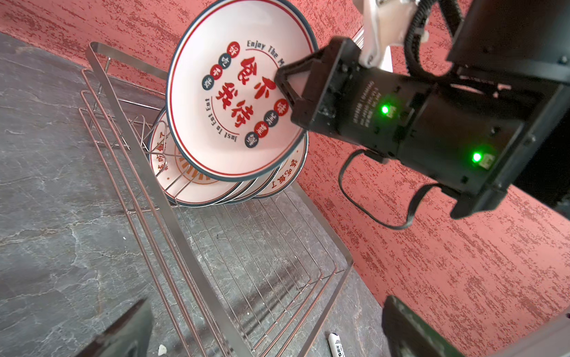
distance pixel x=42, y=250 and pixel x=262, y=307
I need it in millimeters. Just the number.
271
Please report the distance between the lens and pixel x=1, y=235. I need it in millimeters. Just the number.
183
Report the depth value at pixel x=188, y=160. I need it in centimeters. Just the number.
27.4
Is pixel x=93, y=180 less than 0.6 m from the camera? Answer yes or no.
yes
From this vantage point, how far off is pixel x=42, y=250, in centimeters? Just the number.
19.7
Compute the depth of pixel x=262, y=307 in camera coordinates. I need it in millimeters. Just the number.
350
